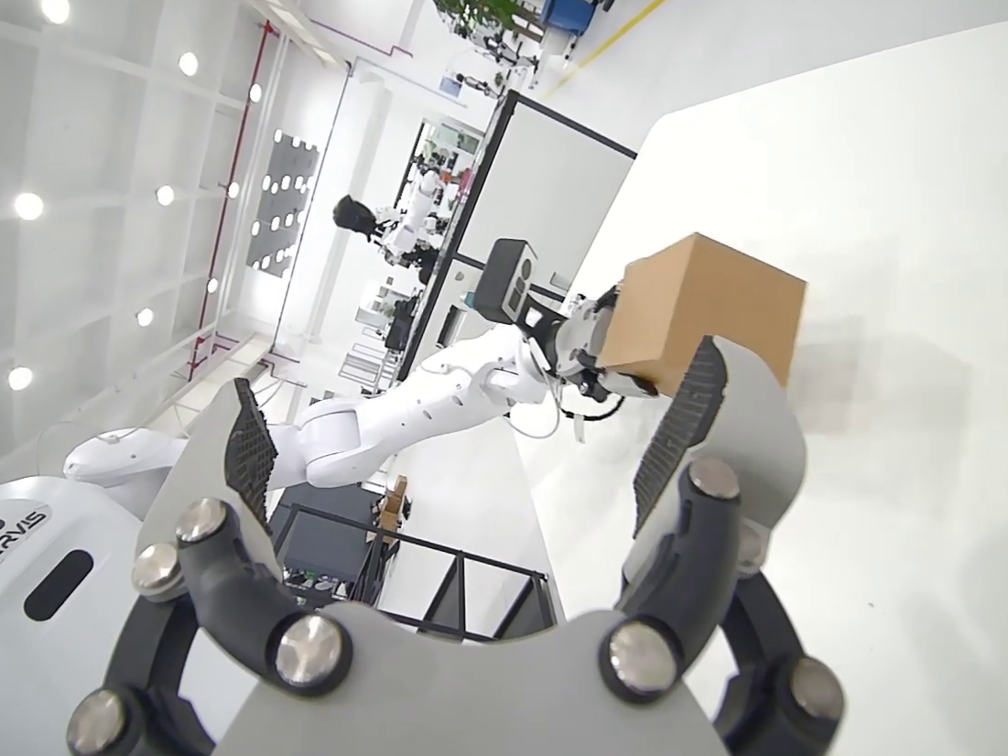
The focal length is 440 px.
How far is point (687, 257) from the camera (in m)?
0.246
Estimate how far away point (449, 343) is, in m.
1.108
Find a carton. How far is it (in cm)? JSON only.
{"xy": [704, 310], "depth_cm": 24.3}
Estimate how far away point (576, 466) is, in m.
0.563
